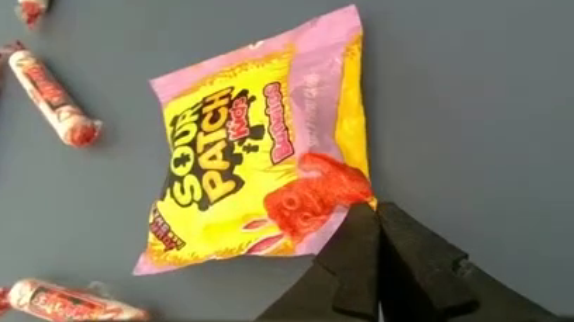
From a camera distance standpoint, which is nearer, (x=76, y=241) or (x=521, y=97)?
(x=521, y=97)

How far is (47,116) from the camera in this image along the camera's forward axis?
0.649 ft

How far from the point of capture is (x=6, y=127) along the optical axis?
8.82 inches

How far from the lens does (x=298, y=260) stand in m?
0.135

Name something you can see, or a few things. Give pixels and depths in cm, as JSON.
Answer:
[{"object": "yellow packet", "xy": [253, 148], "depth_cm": 12.8}]

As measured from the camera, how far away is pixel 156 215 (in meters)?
0.139

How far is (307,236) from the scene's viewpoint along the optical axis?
4.63 inches

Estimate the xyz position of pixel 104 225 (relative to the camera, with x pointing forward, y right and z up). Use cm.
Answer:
(17.7, -6.7, -2.4)

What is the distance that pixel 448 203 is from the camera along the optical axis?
11.7 centimetres

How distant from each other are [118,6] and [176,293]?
0.419ft

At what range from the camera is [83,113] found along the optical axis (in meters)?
0.199

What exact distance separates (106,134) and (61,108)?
23mm

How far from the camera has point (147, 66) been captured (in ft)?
0.613

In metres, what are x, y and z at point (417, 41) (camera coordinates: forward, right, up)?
(0.132, 0.039, 0.036)

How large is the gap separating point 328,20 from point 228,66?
35 millimetres

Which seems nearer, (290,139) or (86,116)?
(290,139)

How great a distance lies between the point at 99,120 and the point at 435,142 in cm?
13.7

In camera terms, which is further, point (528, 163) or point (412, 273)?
point (528, 163)
